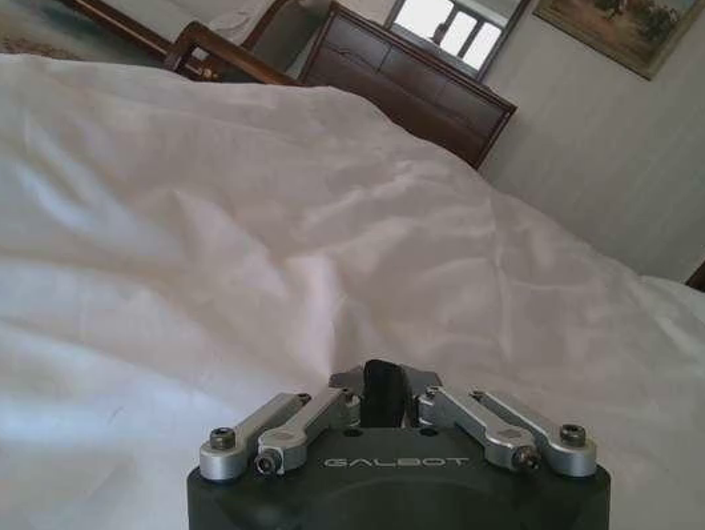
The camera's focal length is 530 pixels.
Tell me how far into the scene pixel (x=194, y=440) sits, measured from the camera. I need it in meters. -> 0.195 m.
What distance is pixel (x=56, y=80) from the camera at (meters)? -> 0.389 m.
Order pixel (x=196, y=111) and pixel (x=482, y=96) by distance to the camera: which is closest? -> Pixel (x=196, y=111).
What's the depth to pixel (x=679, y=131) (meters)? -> 3.097 m.
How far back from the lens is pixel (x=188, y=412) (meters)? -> 0.203 m.
